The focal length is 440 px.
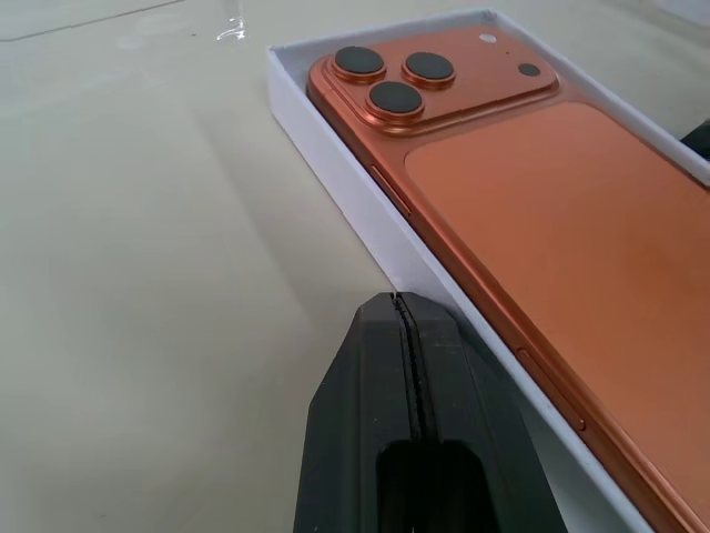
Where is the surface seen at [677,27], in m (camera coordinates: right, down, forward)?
(0.164, -0.123, 0.220)

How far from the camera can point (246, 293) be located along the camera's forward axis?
0.102 m

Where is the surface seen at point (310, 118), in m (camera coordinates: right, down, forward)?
(-0.012, -0.040, 0.115)

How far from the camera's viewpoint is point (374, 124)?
0.348 feet

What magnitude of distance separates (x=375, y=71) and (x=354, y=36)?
0.081ft

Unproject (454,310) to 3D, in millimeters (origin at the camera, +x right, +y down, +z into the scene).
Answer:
(19, 8, 85)

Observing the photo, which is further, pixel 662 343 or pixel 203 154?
pixel 203 154

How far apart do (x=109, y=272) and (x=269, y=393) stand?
0.049 meters

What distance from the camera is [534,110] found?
121 mm

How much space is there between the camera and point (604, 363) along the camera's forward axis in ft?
0.258

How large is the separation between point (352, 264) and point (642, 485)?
71mm

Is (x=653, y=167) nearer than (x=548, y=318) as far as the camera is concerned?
No

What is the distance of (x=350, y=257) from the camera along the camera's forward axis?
0.110 m

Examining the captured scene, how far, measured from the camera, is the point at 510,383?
7.8 cm

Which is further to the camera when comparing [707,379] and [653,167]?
[653,167]

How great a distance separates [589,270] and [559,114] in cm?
5.4

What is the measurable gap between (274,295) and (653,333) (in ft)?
0.259

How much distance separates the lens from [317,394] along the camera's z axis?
7.0cm

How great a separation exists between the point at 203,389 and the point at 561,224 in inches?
3.32

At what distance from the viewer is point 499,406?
6.4cm

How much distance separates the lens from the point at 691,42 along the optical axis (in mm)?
211
